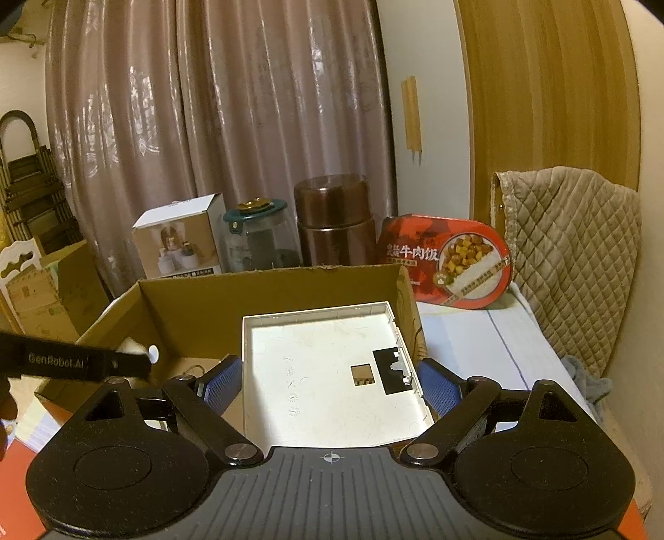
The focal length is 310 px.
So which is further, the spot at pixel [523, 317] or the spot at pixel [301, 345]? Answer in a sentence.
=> Comparing how far the spot at pixel [523, 317] and the spot at pixel [301, 345] are from the camera, the farther is the spot at pixel [523, 317].
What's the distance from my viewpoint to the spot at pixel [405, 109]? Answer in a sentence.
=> The range from the camera to the spot at pixel [405, 109] is 30.9 inches.
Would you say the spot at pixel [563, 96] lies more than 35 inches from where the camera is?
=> No.
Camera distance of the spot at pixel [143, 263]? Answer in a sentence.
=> The z-distance from the camera to the spot at pixel [143, 263] is 17.1 inches.
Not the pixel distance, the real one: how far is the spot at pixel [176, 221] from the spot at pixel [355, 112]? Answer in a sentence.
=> The spot at pixel [176, 221] and the spot at pixel [355, 112] are 41.7 inches apart.
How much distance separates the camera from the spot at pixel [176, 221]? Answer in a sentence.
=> The camera sees the spot at pixel [176, 221] at a depth of 16.2 inches.
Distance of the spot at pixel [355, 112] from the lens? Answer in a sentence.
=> The spot at pixel [355, 112] lies at roughly 46.4 inches from the camera.
